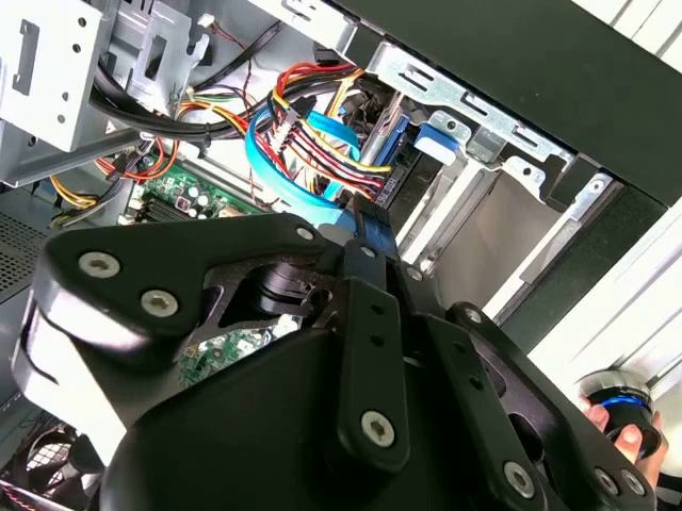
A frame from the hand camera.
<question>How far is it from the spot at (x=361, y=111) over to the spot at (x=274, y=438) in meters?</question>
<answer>0.268 metres</answer>
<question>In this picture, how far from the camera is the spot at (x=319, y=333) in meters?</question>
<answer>0.090 metres</answer>
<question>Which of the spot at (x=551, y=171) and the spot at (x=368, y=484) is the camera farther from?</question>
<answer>The spot at (x=551, y=171)</answer>
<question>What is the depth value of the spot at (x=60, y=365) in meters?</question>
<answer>0.070 metres</answer>
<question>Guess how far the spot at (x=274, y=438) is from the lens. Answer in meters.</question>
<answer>0.064 metres</answer>
